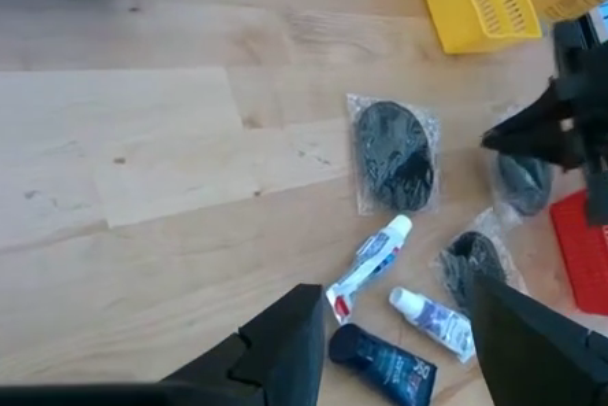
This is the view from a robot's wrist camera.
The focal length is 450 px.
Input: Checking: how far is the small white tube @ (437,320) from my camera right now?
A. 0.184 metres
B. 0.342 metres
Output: B. 0.342 metres
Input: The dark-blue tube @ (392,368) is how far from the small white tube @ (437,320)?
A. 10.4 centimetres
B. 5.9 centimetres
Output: B. 5.9 centimetres
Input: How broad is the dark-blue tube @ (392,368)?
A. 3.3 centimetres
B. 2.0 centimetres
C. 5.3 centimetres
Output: A. 3.3 centimetres
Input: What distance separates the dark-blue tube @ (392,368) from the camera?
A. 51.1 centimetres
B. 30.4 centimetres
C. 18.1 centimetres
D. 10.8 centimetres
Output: B. 30.4 centimetres
